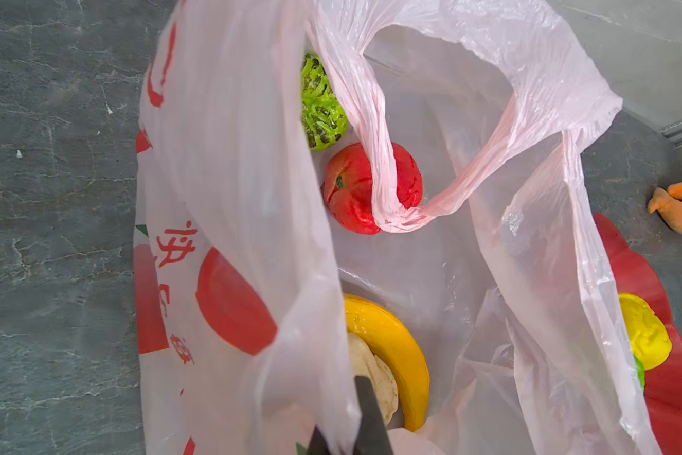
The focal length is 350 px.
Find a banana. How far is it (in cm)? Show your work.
Location: (387, 335)
Edge pixels: (358, 297), (426, 411)
Span in pixels = sqrt((426 - 358)**2 + (411 - 297)**2) = 133 px
Physical span ~ 9.7 cm
Depth = focal length * physical span / span in pixels = 350 * 9.7 / 133 = 25.5 cm
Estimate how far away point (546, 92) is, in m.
0.14
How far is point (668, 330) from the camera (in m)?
0.38
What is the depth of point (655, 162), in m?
0.60
